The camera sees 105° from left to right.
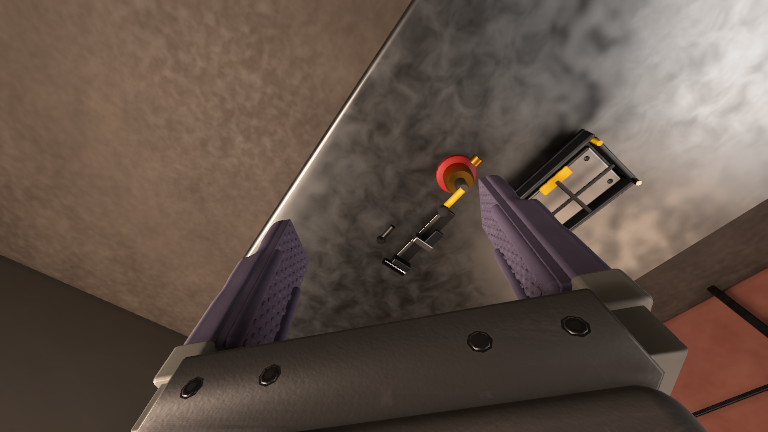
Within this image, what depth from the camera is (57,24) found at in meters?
1.392

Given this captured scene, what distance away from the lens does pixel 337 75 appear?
145.5 cm

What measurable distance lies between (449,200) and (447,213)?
3.0 centimetres

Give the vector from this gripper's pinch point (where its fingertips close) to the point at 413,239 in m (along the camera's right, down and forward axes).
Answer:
(0.079, 0.061, 0.663)

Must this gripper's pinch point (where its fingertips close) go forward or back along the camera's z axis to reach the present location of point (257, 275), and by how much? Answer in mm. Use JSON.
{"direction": "back", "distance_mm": 40}

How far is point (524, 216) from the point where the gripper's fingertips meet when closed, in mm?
68

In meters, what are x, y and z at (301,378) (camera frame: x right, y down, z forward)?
(-0.016, 0.032, 0.059)

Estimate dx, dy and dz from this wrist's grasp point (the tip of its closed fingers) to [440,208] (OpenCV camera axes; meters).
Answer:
(0.128, -0.020, 0.529)

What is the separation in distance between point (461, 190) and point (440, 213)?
2.75 inches

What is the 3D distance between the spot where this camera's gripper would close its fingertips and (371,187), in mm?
635

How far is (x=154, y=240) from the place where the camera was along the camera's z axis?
200.6 cm

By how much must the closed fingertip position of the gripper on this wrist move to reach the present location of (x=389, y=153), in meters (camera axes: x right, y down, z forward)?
(0.012, -0.158, 0.581)

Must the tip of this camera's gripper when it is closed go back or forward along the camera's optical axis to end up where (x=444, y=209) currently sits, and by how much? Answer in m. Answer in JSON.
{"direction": "forward", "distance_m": 0.525}

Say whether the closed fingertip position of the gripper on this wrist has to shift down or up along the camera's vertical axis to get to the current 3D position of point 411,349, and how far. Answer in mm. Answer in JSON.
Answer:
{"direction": "down", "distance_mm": 23}

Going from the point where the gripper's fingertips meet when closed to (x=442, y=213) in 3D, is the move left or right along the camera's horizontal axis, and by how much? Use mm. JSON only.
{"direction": "right", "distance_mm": 133}

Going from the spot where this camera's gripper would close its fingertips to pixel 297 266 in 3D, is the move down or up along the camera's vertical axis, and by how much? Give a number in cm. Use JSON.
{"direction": "down", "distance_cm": 2.2}

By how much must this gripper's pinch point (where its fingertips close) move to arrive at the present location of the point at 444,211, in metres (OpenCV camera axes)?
(0.137, -0.014, 0.527)

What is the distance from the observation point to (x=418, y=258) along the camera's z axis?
0.894 meters

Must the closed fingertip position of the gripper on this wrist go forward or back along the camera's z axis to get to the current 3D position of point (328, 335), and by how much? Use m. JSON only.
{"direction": "back", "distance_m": 0.086}
